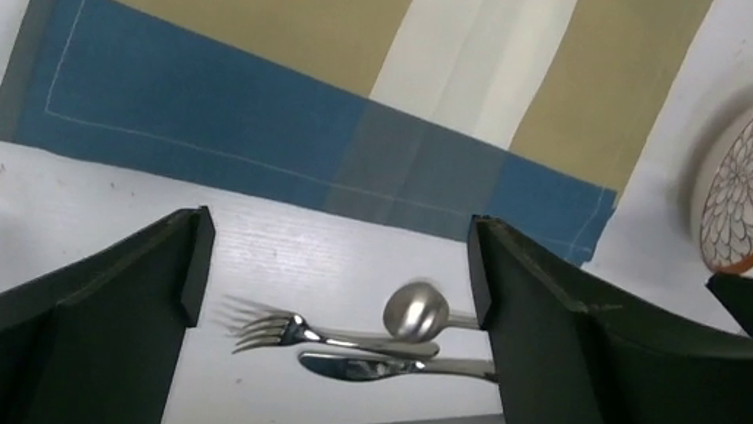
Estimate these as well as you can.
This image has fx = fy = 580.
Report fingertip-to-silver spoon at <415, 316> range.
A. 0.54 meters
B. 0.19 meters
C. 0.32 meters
C
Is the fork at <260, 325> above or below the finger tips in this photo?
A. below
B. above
A
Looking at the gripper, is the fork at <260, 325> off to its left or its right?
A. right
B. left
B
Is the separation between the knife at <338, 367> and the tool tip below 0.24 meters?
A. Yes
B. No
B
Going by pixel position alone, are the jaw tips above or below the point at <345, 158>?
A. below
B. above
A
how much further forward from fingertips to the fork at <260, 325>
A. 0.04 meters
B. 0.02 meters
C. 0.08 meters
C
